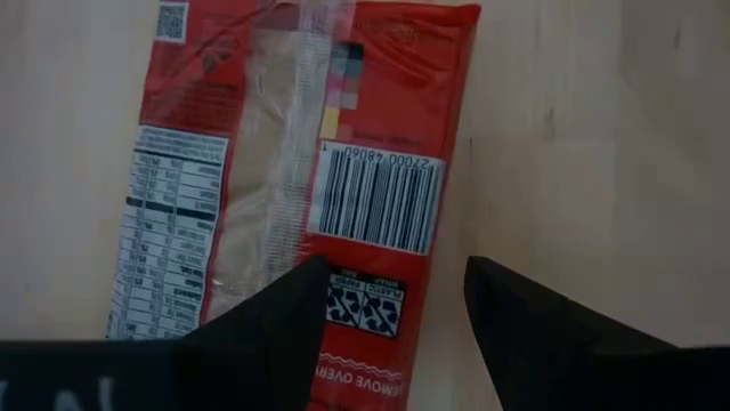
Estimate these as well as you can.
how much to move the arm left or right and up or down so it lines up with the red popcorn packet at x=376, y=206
7 mm left and 19 mm up.
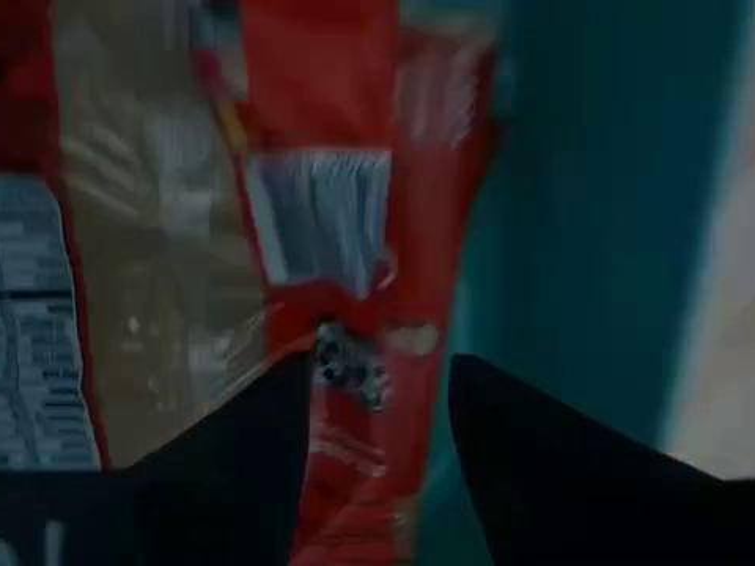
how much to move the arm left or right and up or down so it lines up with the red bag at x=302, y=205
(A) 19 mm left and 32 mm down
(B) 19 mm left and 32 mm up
(B)
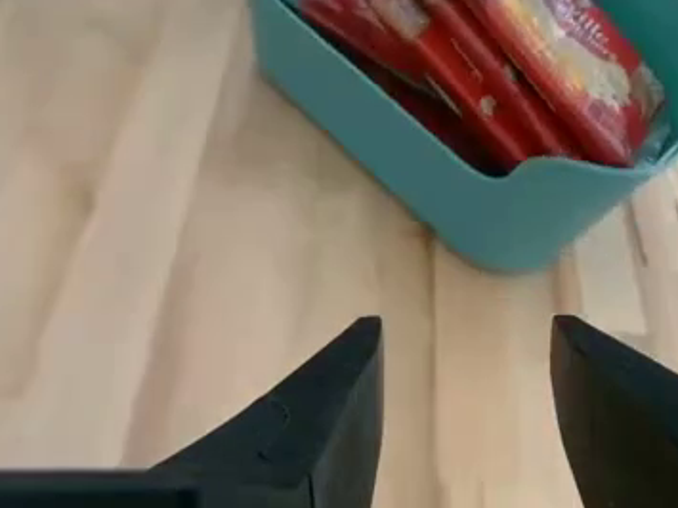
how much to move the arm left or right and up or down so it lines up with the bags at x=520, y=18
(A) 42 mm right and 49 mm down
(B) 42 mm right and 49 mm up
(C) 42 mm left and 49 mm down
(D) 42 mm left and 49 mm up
(B)
